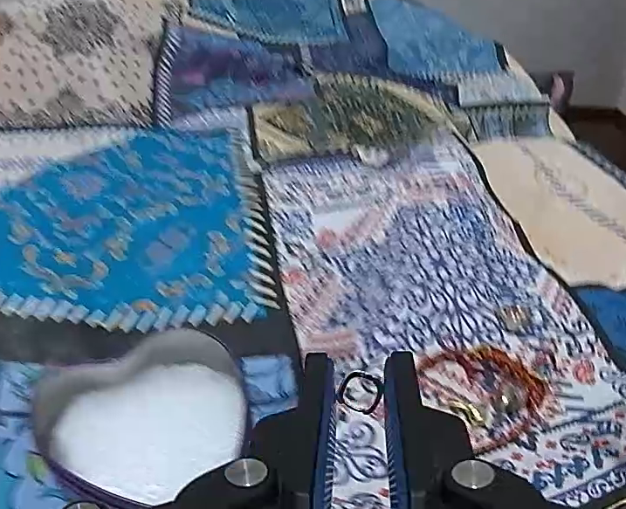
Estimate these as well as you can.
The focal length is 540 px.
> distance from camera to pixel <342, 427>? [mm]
213 millimeters
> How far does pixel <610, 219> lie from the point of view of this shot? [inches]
15 inches
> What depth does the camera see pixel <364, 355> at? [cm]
24 centimeters
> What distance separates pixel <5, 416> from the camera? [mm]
230 millimeters
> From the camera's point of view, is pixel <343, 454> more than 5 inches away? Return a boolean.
true
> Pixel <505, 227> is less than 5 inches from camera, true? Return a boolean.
false
